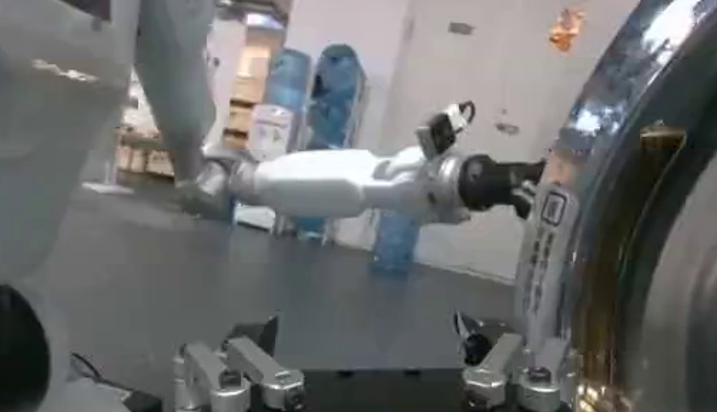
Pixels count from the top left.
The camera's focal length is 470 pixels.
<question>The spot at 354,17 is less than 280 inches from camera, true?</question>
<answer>Yes.</answer>
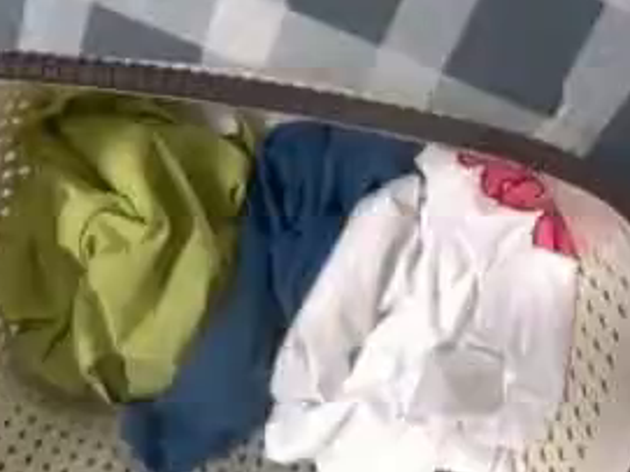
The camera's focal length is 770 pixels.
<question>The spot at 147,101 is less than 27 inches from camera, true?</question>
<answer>Yes.</answer>
